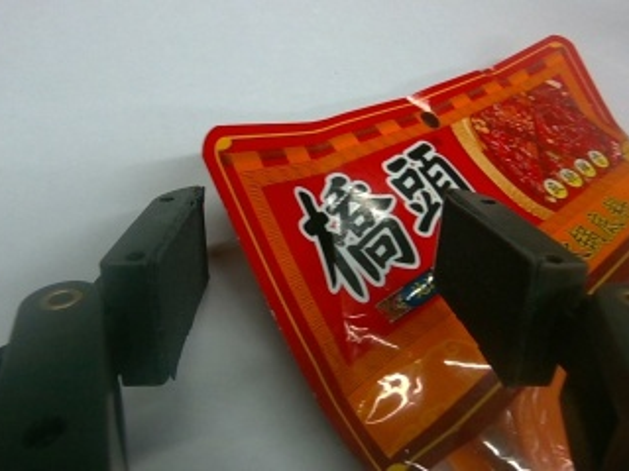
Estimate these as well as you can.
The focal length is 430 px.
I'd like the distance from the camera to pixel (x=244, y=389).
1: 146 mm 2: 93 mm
2
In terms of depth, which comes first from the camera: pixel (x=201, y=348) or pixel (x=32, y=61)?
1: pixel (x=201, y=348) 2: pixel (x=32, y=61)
1
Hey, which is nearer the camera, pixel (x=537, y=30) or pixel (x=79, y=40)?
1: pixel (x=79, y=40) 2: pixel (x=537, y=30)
1
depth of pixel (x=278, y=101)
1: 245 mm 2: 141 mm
2
